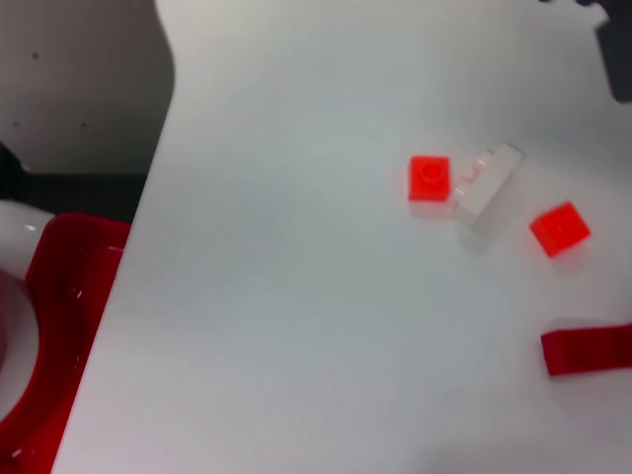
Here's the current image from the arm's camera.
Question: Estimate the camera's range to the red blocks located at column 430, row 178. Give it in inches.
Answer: 9.2 inches.

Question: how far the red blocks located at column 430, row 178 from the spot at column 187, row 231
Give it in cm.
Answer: 9.8 centimeters.

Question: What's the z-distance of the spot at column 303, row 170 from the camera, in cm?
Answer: 24.8 centimeters.

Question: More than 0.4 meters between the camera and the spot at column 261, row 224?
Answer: No.

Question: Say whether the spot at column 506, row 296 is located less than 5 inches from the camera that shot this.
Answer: No.

